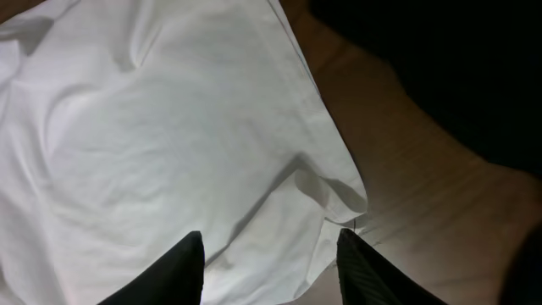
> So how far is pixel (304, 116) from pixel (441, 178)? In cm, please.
12.5 centimeters
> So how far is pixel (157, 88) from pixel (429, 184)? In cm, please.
25.4 centimeters
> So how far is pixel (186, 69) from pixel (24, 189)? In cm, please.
24.3 centimeters
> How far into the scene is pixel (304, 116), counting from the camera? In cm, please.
23.5 centimeters
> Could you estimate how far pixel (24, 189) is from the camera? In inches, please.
12.1 inches
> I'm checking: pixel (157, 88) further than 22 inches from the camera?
No
